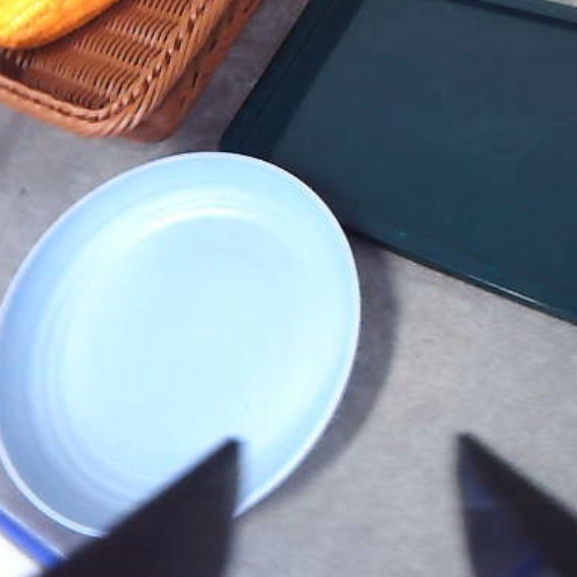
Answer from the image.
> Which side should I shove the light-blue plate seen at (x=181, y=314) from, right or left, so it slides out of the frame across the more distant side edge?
Left
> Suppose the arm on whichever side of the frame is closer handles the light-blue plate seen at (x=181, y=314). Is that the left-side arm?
Yes
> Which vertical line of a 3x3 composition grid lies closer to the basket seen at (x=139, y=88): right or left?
Left
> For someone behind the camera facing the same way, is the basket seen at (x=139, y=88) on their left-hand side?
Yes
